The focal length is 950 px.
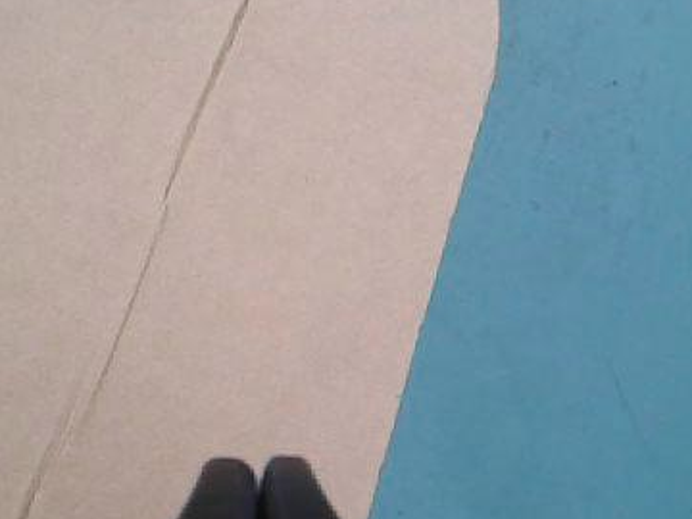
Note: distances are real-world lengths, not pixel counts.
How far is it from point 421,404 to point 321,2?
0.159 metres

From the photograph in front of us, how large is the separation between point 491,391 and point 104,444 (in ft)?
0.446

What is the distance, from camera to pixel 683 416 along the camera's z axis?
36.3 cm

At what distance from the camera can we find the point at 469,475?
0.326 metres

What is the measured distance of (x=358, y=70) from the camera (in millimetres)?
365

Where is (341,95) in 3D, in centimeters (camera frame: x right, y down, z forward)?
(-0.2, -6.2, 35.9)

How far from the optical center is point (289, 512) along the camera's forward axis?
101 mm

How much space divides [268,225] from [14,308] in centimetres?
9.1

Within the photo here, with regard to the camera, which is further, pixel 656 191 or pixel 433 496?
pixel 656 191

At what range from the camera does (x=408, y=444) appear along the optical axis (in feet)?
1.057

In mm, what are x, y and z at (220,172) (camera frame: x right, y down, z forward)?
(-44, -31, 331)

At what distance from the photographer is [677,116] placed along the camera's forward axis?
411 mm

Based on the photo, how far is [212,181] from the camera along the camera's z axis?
329 mm

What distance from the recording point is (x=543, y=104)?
390 millimetres

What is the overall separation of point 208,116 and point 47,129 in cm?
5.7

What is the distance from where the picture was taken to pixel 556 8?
16.09 inches

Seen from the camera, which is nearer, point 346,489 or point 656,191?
point 346,489

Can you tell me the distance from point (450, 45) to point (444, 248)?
8.7 centimetres

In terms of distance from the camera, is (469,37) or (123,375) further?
(469,37)

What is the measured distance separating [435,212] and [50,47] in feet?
0.492

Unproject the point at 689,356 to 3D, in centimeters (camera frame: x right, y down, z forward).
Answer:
(12.7, 3.6, 37.3)
